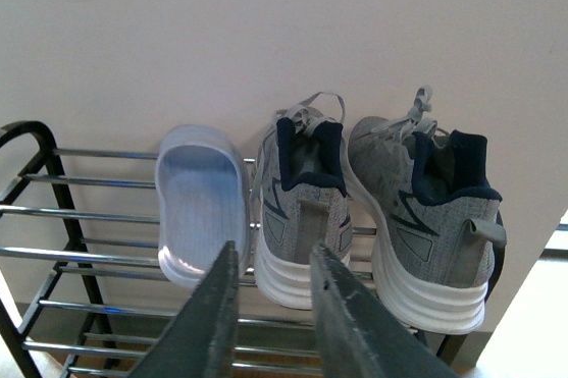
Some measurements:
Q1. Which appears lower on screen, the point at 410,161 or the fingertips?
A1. the fingertips

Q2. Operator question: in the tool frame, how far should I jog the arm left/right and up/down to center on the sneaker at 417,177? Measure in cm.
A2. 12.5 centimeters right, 9.5 centimeters down

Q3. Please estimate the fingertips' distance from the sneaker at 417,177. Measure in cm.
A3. around 24.3 centimeters

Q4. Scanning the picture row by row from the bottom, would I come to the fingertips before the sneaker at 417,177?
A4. yes

